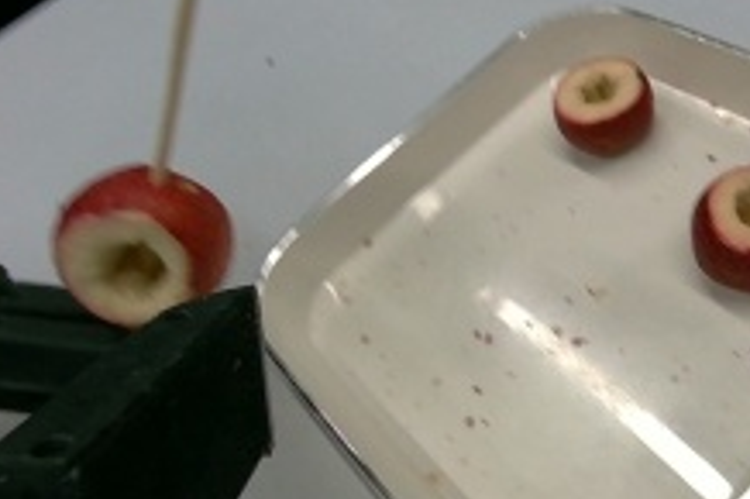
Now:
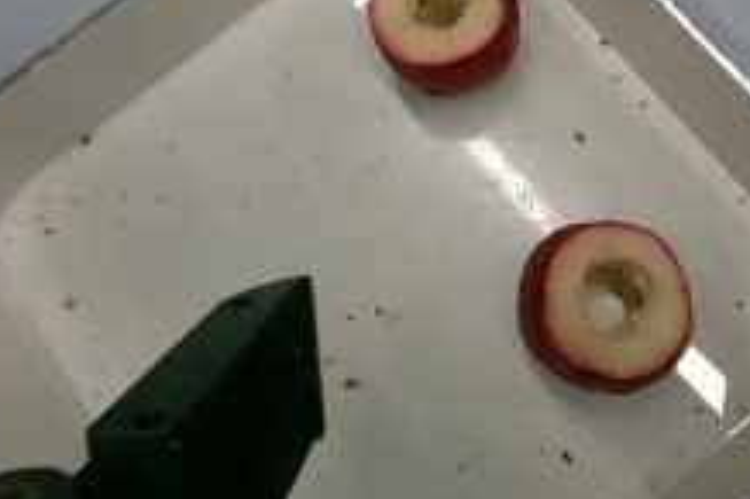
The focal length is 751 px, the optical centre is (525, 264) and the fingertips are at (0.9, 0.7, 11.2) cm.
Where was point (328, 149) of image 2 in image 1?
[535, 207]
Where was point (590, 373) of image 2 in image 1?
out of view
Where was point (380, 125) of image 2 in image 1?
[569, 185]
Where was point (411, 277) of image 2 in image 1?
[608, 265]
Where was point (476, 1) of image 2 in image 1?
[622, 85]
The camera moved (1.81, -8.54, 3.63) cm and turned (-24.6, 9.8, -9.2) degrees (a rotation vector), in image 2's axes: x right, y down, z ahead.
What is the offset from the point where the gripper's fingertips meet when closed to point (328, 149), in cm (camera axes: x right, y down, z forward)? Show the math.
Same point in image 1: (535, 207)
Lens distortion: small
Corrected for the turn = (535, 207) rotated by (24.6, -9.8, 9.2) degrees = (436, -162)
Disparity in y = -162 − 149 = -311 px
Pixels from centre = -162 − 264 = -426 px
Depth = (focal length × move down − pixels from centre × move ahead) ÷ disparity = (751 × (-8.54) − (-426) × 3.63) ÷ (-311) = (-6413.54 − (-1546.38)) ÷ (-311) = -4867.16 ÷ (-311) = 15.7 cm
Right of the camera = (x − centre x) × depth ÷ focal length = (328 − 525) × 15.7 ÷ 751 = -4.1 cm
Down from the camera = (y − centre y) × depth ÷ focal length = (149 − 264) × 15.7 ÷ 751 = -2.4 cm
Offset = (right, down, depth) − fingertips = (-4.1, -2.4, 15.7) − (0.9, 0.7, 11.2) = (-5.0, -3.1, 4.5) cm
Between the fingers? no
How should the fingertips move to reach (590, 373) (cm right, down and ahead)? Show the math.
Same point in image 1: out of view, so can't triangulate
Depth by eye ≈ 12.3 cm
Right of the camera = (x − centre x) × depth ÷ focal length = (590 − 525) × 12.3 ÷ 751 = 1.1 cm
Down from the camera = (y − centre y) × depth ÷ focal length = (373 − 264) × 12.3 ÷ 751 = 1.8 cm
Offset = (right, down, depth) − fingertips = (1.1, 1.8, 12.3) − (0.9, 0.7, 11.2) = (0.2, 1.1, 1.1) cm
Between the fingers? maybe
